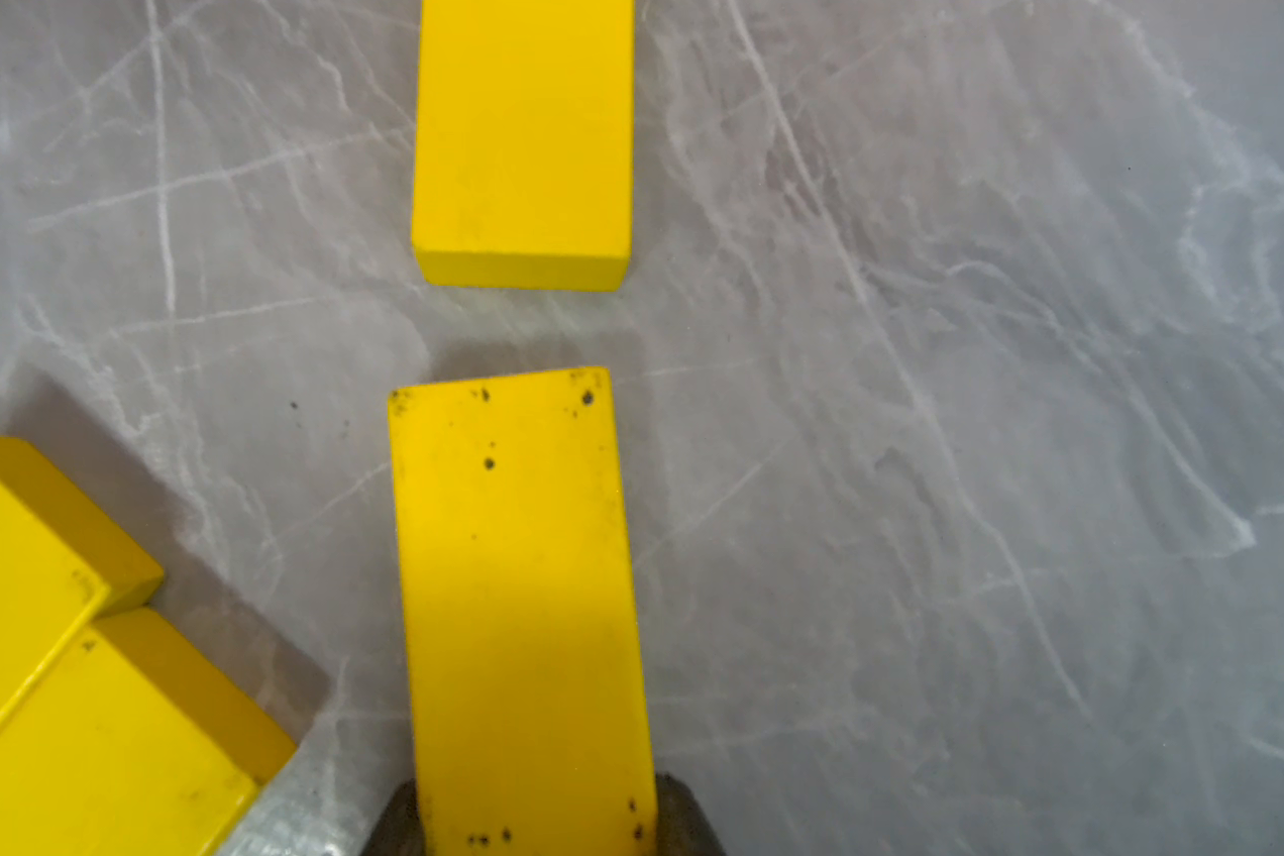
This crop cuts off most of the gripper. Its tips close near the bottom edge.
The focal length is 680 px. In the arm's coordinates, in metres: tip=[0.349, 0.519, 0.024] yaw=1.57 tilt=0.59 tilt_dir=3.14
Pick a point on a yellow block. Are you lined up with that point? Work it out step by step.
Yellow block: pixel (520, 627)
Going straight down, the gripper lands at: (550, 821)
Gap right in the picture ≈ -0.005 m
Gap up in the picture ≈ 0.026 m
Picture right, in the arm's axes = (cos(yaw), sin(yaw)) = (cos(1.57), sin(1.57)) = (0.001, 1.000)
Picture up, in the arm's axes = (-sin(yaw), cos(yaw)) = (-1.000, 0.001)
Move = gap right × picture right + gap up × picture up = -0.005 × (0.001, 1.000) + 0.026 × (-1.000, 0.001) = (-0.026, -0.005) m
Goal = tip + move = (0.349, 0.519) + (-0.026, -0.005) = (0.323, 0.514) m
Distance to move = √((-0.026)² + (-0.005)²) = 0.026 m
Lined up (within 0.02 m)? 0.026 ≥ 0.02, so no
